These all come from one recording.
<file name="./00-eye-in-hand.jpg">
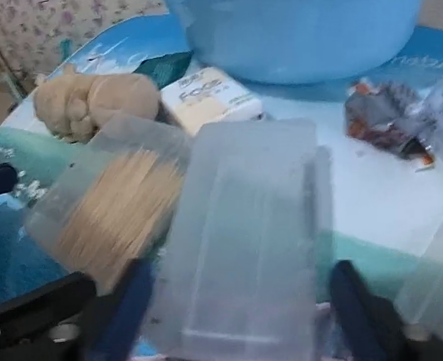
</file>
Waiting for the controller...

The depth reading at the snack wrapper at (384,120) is 15.1 cm.
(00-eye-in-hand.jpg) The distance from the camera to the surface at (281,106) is 21.7 cm.
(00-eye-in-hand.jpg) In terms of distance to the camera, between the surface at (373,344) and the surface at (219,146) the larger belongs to the surface at (219,146).
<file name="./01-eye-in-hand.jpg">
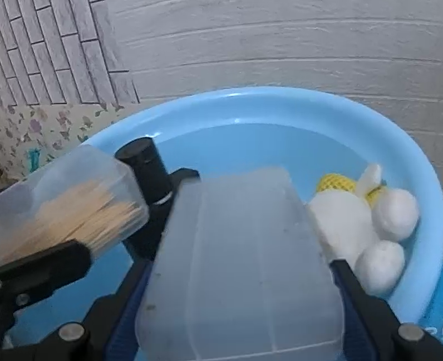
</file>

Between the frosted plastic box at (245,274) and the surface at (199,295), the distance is 1.6 cm.
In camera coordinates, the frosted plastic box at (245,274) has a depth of 10.4 cm.
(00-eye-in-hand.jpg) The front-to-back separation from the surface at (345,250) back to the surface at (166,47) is 17.1 cm.
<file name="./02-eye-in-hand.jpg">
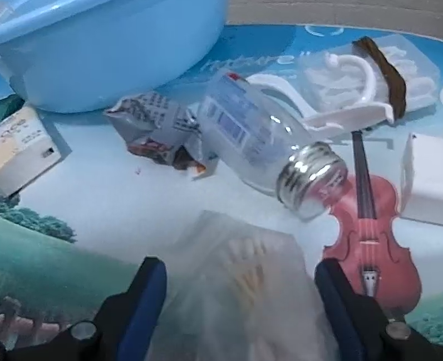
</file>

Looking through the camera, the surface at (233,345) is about 11.1 cm away.
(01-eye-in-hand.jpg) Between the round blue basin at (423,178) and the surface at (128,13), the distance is 72.6 cm.
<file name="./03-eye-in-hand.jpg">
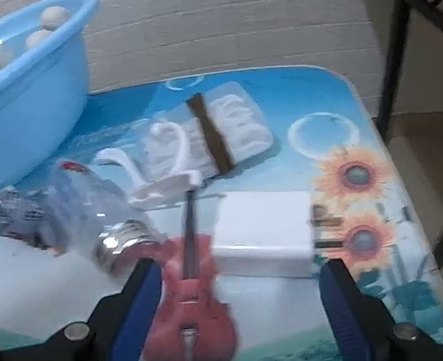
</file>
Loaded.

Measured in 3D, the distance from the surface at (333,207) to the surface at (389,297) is 6.1 cm.
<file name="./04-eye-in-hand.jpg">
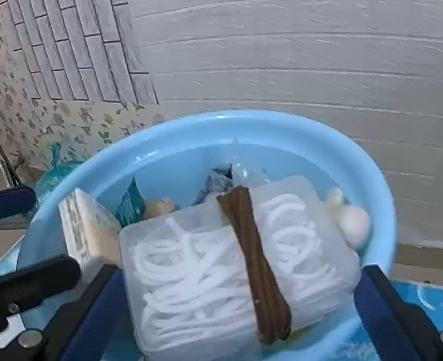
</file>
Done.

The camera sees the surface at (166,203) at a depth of 28.0 cm.
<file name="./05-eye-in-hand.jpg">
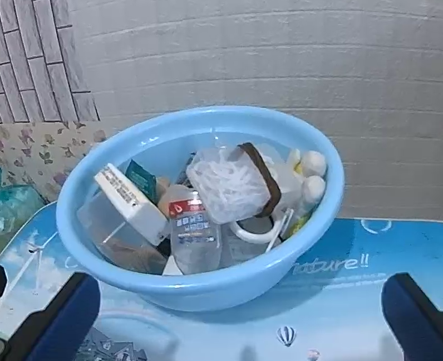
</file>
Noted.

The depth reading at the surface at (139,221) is 24.4 cm.
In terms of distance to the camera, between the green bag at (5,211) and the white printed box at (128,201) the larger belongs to the green bag.
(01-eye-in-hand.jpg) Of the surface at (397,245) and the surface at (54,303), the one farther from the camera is the surface at (54,303).
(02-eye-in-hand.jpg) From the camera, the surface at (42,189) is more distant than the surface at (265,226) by 3.9 cm.
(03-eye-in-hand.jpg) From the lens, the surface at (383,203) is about 17.8 cm away.
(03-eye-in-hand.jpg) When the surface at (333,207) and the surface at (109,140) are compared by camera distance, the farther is the surface at (109,140).
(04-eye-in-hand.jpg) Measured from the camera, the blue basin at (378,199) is 18.4 cm away.
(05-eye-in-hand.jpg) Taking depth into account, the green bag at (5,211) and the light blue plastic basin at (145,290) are 108.1 cm apart.
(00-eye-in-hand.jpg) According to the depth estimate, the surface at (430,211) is 14.6 cm from the camera.
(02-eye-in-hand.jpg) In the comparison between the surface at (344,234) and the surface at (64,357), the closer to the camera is the surface at (64,357).
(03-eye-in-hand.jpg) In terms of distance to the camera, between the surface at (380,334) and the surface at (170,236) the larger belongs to the surface at (170,236).
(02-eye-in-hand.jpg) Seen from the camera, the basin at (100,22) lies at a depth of 15.8 cm.
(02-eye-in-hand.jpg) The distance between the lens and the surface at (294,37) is 26.4 cm.
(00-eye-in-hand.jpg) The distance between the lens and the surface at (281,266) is 11.4 cm.
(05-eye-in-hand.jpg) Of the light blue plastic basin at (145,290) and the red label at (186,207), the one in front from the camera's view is the light blue plastic basin.
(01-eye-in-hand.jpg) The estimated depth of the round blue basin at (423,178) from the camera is 15.0 cm.
